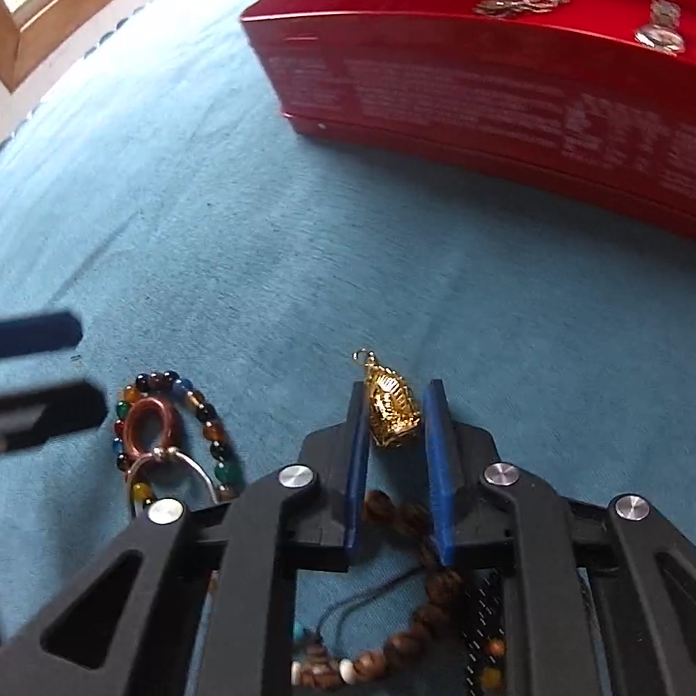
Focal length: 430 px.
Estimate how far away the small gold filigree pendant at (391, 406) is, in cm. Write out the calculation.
Physical size ≈ 2.5 cm
Edge pixels: (381, 363), (401, 444)
Apparent size = √((401 - 381)² + (444 - 363)²) = 83 px
Distance from the camera = focal length × physical size / apparent size = 430 × 2.5 / 83 = 13.0 cm
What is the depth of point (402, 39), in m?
0.124
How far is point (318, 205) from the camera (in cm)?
17.4
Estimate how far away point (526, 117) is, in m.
0.127
